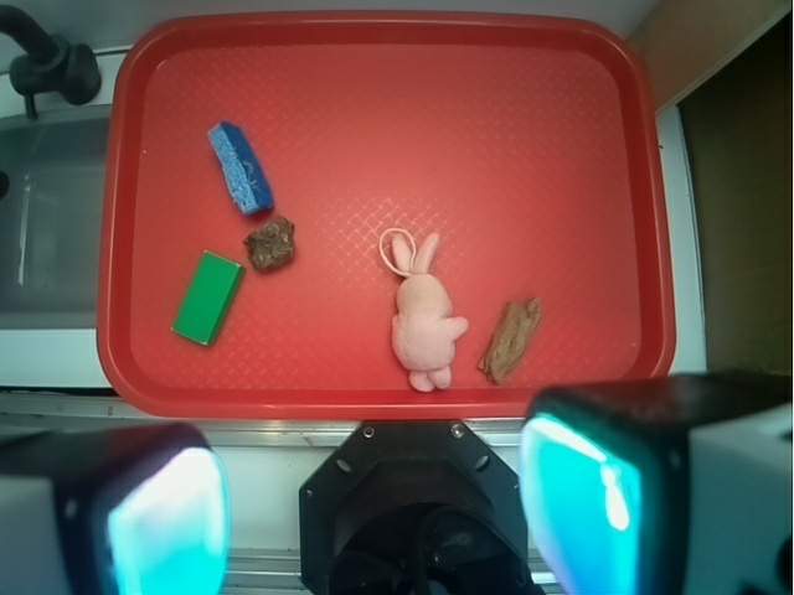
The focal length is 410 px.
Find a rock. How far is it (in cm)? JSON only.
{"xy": [269, 243], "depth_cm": 27.0}
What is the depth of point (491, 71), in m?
0.310
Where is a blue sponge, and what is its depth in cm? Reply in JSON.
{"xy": [242, 167], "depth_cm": 26.9}
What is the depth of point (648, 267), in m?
0.293
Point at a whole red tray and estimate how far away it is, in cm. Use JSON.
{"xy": [386, 149], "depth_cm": 30.2}
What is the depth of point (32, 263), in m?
0.299
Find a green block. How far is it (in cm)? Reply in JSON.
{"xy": [207, 296], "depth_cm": 27.8}
